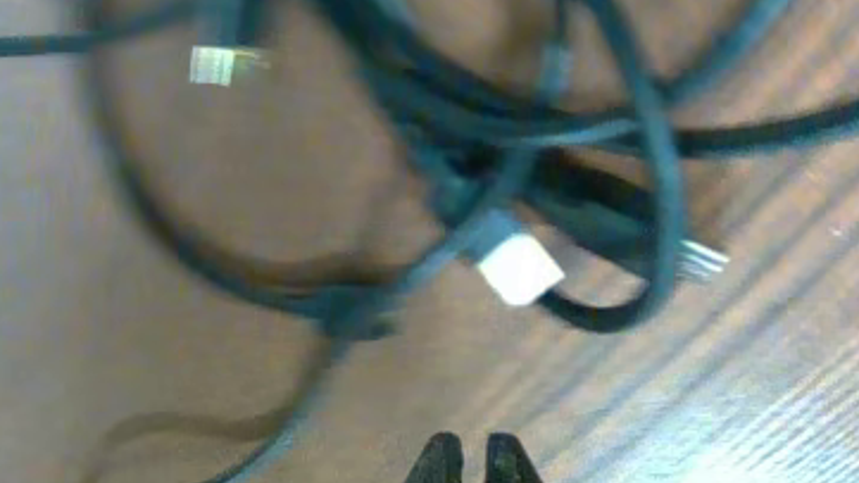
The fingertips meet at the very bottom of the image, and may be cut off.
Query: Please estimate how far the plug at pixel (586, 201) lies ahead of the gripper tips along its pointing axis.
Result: 8.6 cm
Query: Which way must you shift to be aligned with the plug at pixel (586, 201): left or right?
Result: right
